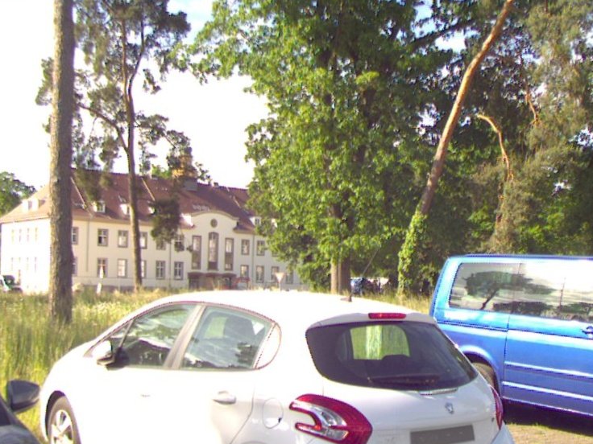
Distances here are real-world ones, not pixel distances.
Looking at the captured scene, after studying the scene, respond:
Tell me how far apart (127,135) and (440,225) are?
21.6 meters

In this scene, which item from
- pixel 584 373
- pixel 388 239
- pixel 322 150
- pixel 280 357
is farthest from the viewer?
pixel 388 239

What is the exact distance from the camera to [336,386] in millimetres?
4045

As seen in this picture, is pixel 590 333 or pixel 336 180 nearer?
pixel 590 333

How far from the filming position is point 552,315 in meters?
8.79

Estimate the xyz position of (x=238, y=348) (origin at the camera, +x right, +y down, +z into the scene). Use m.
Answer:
(-0.33, 0.69, 4.47)

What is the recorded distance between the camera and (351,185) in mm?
39222

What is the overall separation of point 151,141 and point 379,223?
62.7 ft

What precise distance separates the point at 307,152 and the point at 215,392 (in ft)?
119

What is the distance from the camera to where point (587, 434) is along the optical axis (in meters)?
8.61

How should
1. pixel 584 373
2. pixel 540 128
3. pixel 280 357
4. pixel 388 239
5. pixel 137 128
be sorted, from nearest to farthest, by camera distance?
pixel 280 357 < pixel 584 373 < pixel 540 128 < pixel 388 239 < pixel 137 128

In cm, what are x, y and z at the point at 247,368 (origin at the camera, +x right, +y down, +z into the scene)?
(-27, 79, 443)

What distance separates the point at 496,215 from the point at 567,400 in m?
30.5

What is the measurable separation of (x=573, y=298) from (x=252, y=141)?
63.6 m

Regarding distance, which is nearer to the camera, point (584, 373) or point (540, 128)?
point (584, 373)

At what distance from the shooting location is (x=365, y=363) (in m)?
4.20

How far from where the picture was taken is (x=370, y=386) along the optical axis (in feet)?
13.4

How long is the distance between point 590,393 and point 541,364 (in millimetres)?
599

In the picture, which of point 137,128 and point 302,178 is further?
point 137,128

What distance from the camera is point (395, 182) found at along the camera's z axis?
39770 millimetres

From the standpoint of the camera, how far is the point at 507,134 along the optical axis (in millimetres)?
39105

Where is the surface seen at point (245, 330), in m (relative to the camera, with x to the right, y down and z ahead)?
(-0.29, 0.60, 4.56)

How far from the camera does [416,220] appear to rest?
1507 inches
